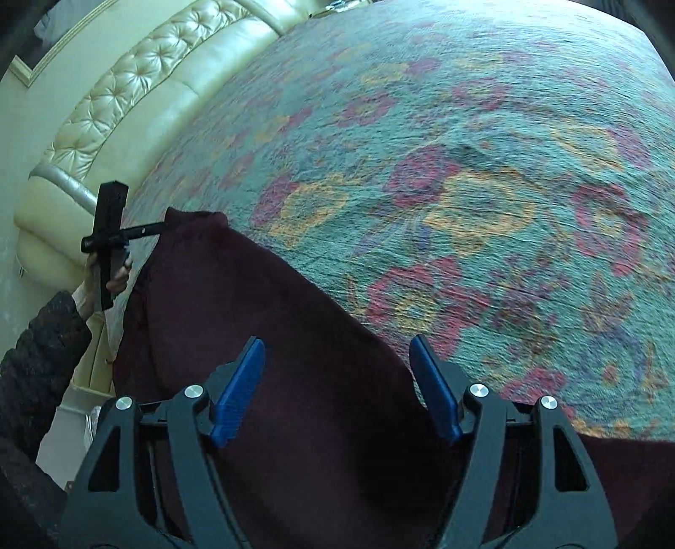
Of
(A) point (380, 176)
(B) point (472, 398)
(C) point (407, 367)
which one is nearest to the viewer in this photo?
(B) point (472, 398)

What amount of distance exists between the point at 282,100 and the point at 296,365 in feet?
1.39

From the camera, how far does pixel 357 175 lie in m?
0.19

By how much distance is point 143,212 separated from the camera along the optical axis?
58.3cm

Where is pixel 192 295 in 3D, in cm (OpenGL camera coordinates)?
(-14.2, -2.1, -22.9)

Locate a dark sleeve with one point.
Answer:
(38,346)

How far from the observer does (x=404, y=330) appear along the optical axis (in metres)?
0.13

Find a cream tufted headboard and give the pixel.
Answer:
(127, 97)

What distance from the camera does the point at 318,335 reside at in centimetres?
15.1

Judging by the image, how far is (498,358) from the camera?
99 mm

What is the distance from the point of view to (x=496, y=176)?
134 millimetres

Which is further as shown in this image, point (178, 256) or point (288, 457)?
point (178, 256)

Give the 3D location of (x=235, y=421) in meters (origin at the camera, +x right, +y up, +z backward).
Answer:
(-0.034, -0.050, -0.074)

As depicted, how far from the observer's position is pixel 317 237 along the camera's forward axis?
185 millimetres

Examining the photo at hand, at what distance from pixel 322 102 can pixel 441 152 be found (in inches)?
8.23

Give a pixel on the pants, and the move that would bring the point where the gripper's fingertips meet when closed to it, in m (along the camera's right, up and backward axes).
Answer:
(295, 338), offset (-0.026, -0.004, -0.029)

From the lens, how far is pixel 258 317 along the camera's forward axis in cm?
18.0

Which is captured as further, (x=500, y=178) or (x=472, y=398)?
(x=500, y=178)

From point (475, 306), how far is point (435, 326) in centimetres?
2.3

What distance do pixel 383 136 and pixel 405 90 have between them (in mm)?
86
